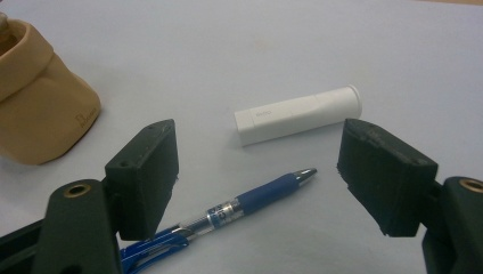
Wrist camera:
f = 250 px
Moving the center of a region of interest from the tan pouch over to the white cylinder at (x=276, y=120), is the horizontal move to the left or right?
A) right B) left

A)

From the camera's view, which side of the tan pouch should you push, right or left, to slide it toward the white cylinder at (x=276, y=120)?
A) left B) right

A)

